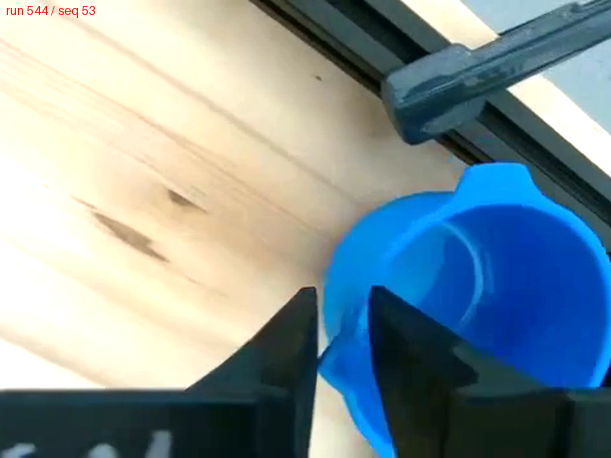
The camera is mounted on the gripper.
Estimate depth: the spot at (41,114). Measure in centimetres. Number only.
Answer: 12.7
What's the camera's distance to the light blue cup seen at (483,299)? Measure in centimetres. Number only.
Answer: 15.4
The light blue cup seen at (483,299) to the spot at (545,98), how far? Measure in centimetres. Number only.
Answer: 7.4
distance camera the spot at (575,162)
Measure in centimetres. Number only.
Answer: 14.4
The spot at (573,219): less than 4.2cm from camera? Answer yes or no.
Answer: No.
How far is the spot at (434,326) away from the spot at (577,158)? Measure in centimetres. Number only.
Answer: 10.5
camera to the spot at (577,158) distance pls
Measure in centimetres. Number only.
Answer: 14.4
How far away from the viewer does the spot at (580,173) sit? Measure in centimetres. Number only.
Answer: 14.4
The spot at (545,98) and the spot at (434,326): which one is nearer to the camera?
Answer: spot at (434,326)
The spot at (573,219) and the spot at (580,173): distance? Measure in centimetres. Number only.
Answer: 5.4
